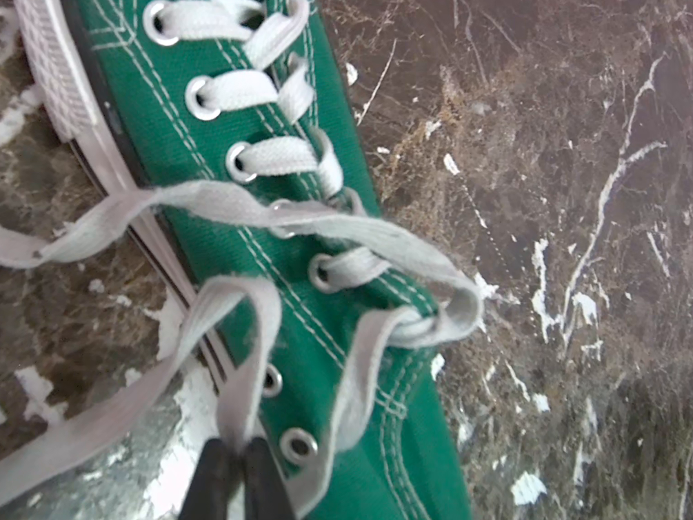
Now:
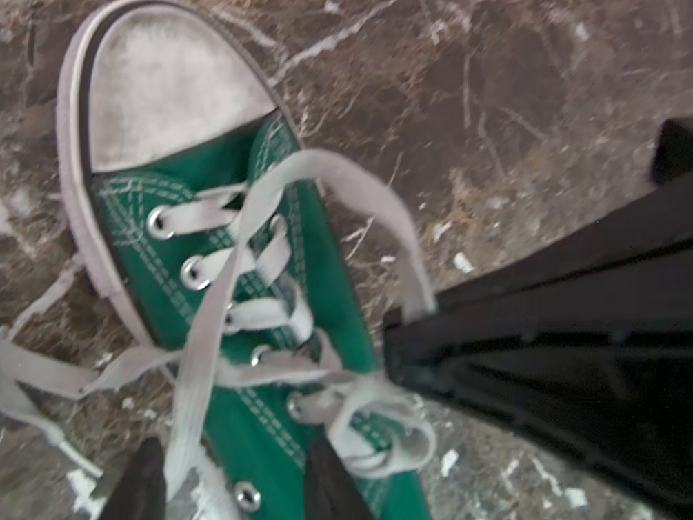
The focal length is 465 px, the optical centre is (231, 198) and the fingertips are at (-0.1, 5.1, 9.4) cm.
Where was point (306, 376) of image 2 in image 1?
[346, 223]
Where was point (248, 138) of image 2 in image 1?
out of view
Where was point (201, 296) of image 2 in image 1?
[209, 128]
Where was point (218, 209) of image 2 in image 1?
[232, 21]
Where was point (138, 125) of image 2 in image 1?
out of view
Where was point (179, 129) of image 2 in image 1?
out of view
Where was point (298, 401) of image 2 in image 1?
[325, 264]
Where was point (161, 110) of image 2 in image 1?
out of view
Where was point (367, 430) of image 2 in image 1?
[412, 292]
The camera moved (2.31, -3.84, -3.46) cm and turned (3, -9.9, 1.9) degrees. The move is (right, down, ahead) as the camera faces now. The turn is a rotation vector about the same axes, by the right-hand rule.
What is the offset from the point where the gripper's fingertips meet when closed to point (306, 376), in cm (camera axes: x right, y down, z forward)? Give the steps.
Match in image 1: (346, 223)
Lens distortion: small
With the camera's turn undone = (346, 223) rotated by (-3, 9.9, -1.9) degrees = (438, 244)
Shift in x = 438 − 306 = 132 px
Pixels from centre = 438 − 231 = 207 px
Depth = (focal length × move right − pixels from centre × move ahead) / shift = (465 × 2.31 − 207 × (-3.46)) / 132 = (1074.15 − (-716.22)) / 132 = 1790.37 / 132 = 13.6 cm
Right of the camera ≈ 2.2 cm
Down from the camera ≈ 4.9 cm
Offset = (right, down, depth) − fingertips = (2.2, 4.9, 13.6) − (-0.1, 5.1, 9.4) = (2.3, -0.2, 4.2) cm
Would closing now pinch that exact spot? no
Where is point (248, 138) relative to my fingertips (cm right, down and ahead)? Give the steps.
Match in image 1: out of view, so can't triangulate
Estimated depth ≈ 16.1 cm
Right of the camera = (x − centre x) × depth / focal length = (248 − 231) × 16.1 / 465 = 0.6 cm
Down from the camera = (y − centre y) × depth / focal length = (138 − 198) × 16.1 / 465 = -2.1 cm
Offset = (right, down, depth) − fingertips = (0.6, -2.1, 16.1) − (-0.1, 5.1, 9.4) = (0.7, -7.2, 6.7) cm
Would closing now pinch that exact spot? no
